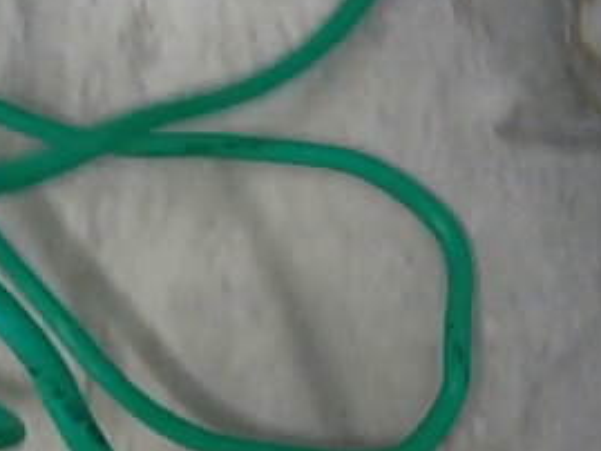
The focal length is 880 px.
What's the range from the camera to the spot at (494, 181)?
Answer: 10.4 cm
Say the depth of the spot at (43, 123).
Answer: 10.0 cm
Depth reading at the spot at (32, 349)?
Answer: 6.6 cm
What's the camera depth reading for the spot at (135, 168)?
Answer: 10.0 cm
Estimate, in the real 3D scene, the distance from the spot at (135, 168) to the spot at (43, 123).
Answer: 1.2 cm
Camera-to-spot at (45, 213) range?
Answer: 9.8 cm
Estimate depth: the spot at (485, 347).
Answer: 10.0 cm
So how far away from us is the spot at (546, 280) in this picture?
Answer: 10.2 cm
